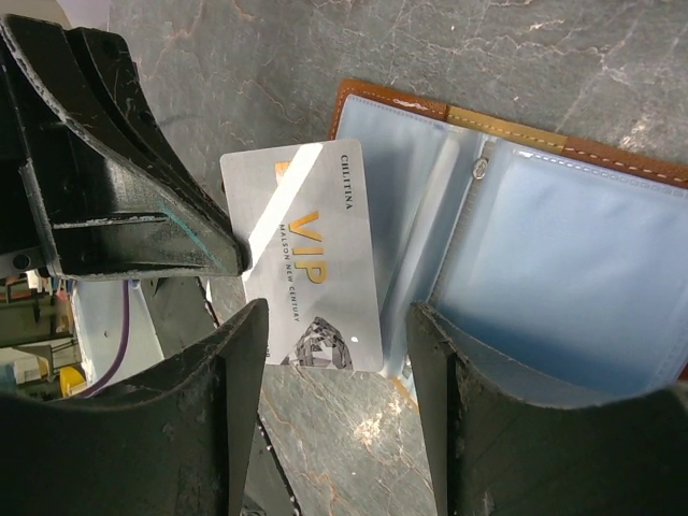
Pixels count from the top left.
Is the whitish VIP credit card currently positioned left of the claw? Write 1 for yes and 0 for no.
1
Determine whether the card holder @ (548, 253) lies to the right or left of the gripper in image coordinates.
right
